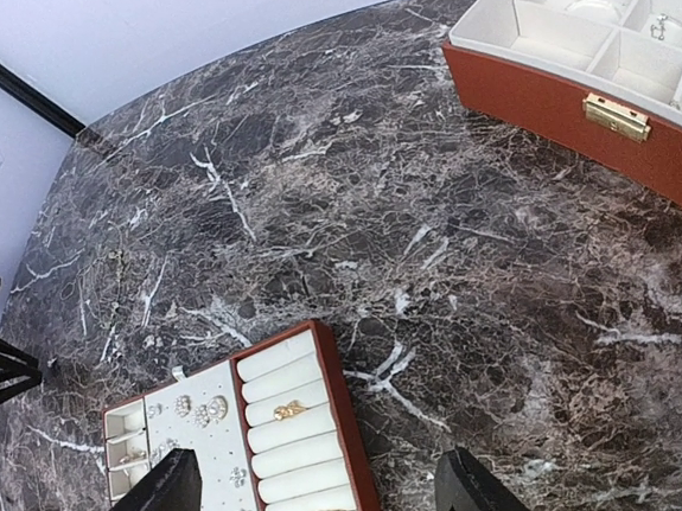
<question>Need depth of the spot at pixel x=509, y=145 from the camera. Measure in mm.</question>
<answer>244mm</answer>
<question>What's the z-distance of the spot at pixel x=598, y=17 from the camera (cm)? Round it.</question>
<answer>24cm</answer>
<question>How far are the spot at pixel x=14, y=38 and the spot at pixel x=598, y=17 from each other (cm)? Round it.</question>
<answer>83cm</answer>
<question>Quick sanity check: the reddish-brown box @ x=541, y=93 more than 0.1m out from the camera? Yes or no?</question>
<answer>Yes</answer>
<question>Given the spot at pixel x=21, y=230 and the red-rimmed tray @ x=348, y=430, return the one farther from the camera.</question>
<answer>The spot at pixel x=21, y=230</answer>
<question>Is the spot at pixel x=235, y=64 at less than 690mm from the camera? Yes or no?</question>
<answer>Yes</answer>
